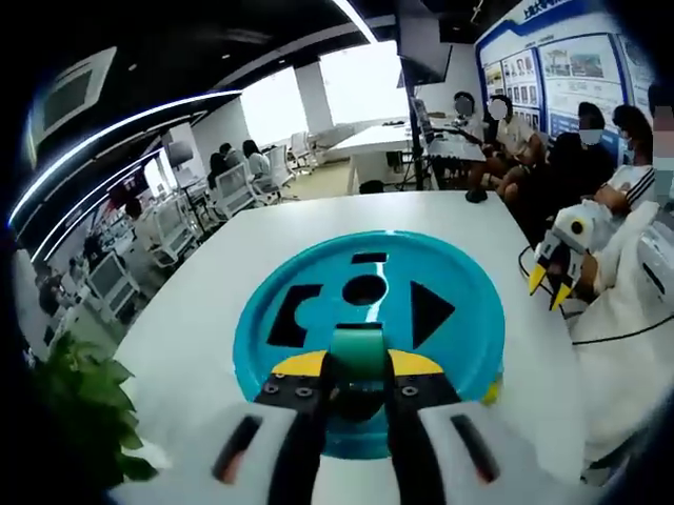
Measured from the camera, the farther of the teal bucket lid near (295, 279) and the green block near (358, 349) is the teal bucket lid.
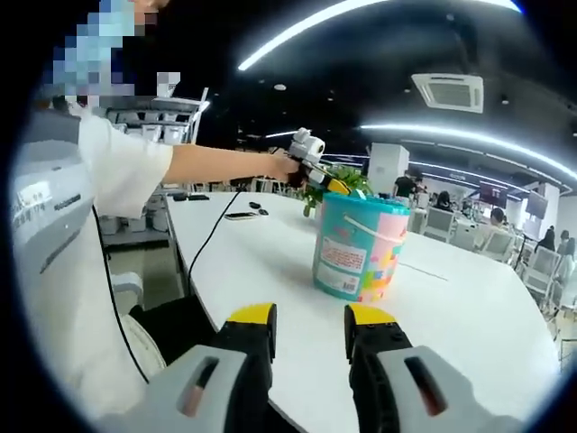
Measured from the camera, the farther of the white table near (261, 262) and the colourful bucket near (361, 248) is the white table.
